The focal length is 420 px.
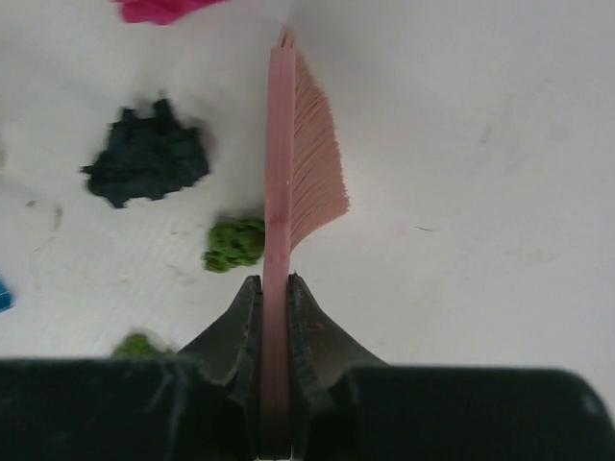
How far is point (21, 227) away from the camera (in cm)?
24.1

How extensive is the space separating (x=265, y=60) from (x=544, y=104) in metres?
0.167

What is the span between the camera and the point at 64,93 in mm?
218

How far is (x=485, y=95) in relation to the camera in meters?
0.249

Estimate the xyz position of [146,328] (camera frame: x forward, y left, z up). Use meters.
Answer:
(0.277, 0.111, -0.068)

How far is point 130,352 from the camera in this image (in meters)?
0.276

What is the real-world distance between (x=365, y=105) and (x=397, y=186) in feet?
0.179

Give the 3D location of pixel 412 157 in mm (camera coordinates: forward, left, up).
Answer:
(257, -63, 45)

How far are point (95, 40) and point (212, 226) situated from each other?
0.392 ft

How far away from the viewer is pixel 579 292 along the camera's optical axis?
31.2cm

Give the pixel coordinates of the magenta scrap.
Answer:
[159, 8]

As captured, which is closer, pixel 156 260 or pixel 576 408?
pixel 576 408

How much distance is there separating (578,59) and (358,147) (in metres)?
0.134

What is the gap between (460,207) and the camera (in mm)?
274

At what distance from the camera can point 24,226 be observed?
24.1cm

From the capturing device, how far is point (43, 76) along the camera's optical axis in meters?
0.213

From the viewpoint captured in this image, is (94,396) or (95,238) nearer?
(94,396)

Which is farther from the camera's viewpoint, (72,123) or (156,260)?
(156,260)
